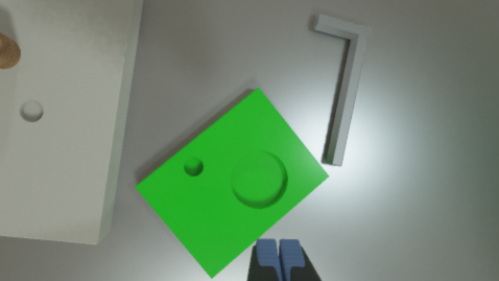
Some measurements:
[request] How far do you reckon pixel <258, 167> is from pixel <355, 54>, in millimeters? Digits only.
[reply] 85
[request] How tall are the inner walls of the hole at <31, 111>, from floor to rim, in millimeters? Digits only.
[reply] 4
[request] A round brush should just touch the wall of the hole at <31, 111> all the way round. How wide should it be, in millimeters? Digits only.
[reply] 10
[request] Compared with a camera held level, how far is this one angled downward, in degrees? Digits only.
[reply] 81
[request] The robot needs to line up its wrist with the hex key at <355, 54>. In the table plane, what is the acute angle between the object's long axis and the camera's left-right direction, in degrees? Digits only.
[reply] 77
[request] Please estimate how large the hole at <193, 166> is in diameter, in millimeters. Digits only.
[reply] 10
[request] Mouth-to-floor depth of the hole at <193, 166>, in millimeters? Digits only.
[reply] 6
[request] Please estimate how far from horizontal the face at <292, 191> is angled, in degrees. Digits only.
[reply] 1
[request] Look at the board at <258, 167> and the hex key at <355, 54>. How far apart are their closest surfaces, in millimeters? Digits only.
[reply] 5
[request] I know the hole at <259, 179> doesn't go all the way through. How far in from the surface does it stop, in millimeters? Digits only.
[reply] 5
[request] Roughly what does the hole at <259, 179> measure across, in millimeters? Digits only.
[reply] 32
